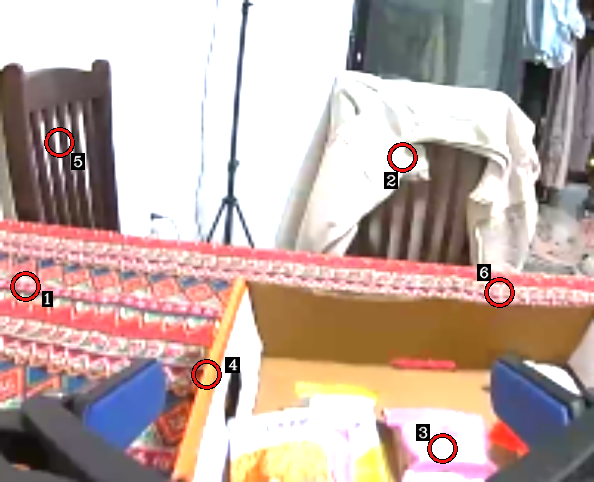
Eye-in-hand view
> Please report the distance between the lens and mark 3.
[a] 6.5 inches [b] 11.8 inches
[b] 11.8 inches
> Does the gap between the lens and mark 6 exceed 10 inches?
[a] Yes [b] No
[a] Yes
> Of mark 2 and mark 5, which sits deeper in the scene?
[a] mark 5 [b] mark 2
[b] mark 2
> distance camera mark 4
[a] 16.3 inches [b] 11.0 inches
[b] 11.0 inches
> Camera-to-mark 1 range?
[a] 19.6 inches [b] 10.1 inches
[a] 19.6 inches
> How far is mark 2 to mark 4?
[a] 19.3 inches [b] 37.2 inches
[b] 37.2 inches
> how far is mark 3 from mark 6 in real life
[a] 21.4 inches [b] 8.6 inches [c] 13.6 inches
[c] 13.6 inches
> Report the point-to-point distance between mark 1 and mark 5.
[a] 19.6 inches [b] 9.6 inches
[a] 19.6 inches
